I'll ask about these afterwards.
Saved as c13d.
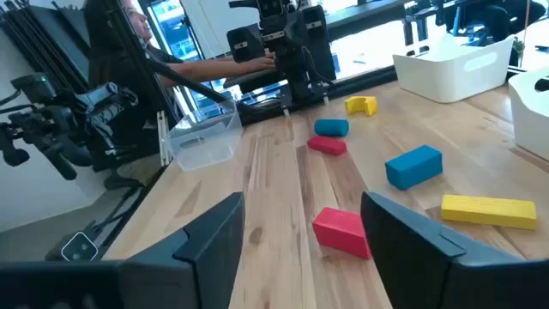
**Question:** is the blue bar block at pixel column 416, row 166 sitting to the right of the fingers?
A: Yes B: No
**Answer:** A

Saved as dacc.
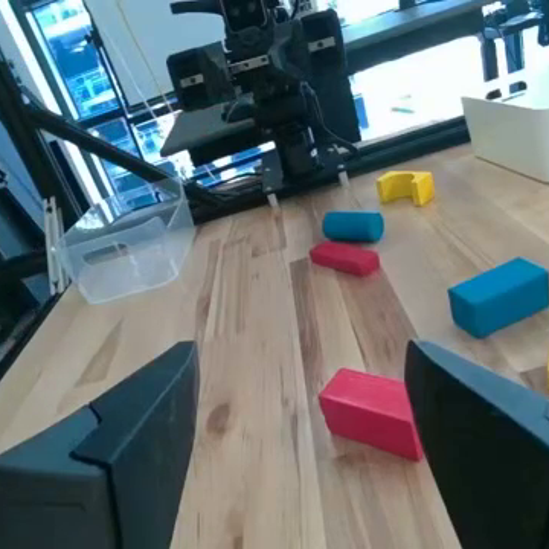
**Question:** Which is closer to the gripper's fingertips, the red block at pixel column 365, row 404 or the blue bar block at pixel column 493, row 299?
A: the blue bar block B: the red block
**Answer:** B

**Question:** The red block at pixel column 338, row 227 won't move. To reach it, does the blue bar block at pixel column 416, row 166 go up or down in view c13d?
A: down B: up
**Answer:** A

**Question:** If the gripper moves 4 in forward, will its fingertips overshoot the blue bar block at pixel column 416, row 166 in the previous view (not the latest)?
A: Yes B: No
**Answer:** B

